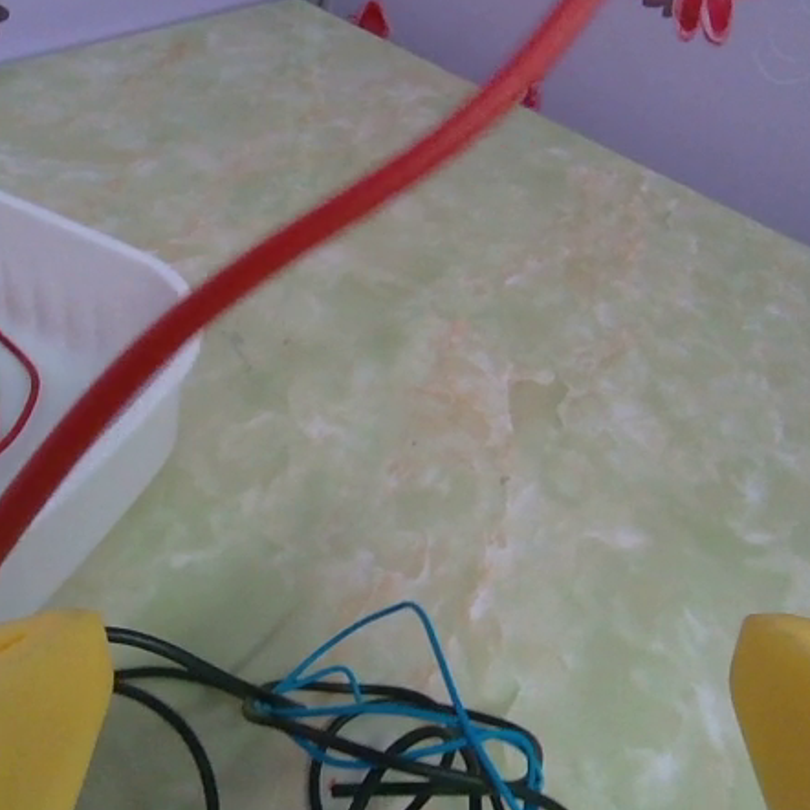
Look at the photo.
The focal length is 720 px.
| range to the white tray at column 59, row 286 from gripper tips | 25.3 cm. |
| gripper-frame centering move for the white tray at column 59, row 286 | Left by 14.9 cm and down by 3.7 cm. |
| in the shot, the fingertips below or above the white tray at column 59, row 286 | Below. |
